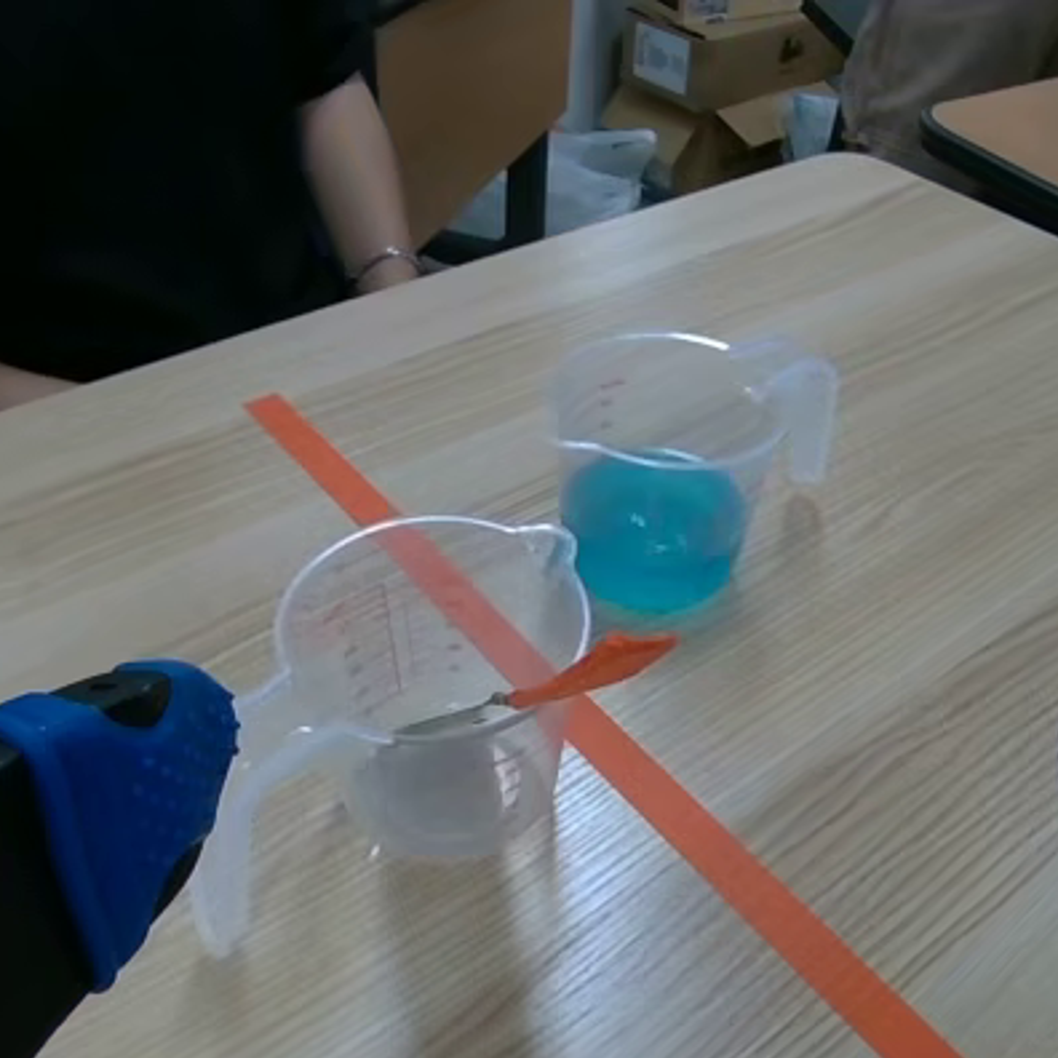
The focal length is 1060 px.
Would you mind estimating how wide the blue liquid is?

0.070 m.

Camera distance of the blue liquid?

0.407 m.

